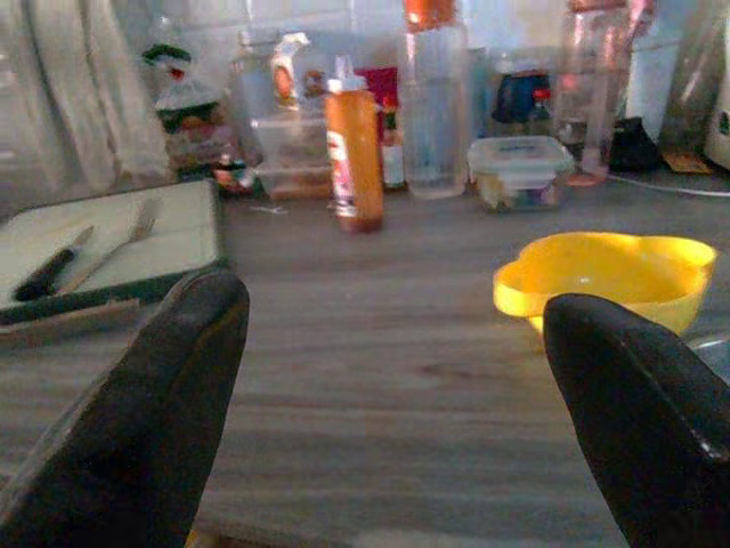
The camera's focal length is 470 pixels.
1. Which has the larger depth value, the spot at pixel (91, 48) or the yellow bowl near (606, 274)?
The spot at pixel (91, 48)
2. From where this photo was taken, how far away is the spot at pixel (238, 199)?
~26.8 inches
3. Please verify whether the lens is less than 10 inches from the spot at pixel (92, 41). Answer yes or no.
No
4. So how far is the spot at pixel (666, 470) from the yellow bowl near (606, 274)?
~11.1 inches
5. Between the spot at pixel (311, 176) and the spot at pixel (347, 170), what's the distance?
~6.3 inches
